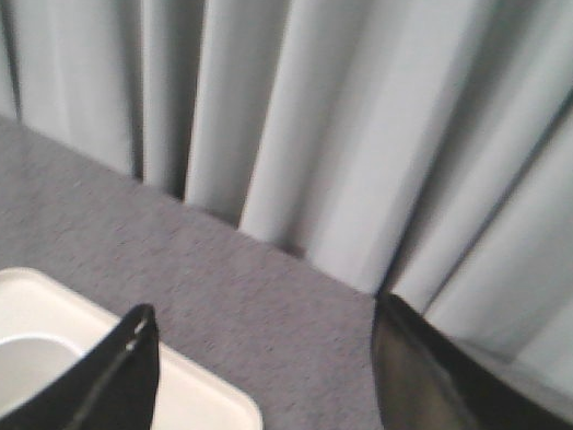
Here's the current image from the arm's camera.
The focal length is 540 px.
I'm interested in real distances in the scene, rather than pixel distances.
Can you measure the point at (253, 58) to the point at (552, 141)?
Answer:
0.300 m
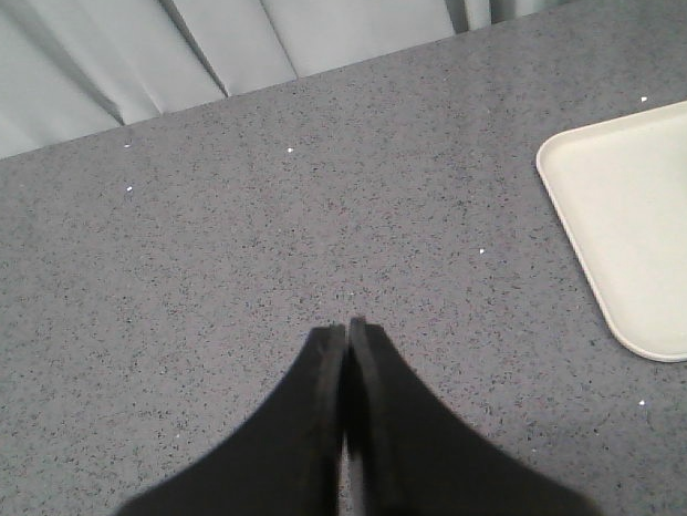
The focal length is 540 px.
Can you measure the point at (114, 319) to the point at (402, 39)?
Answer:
0.430 m
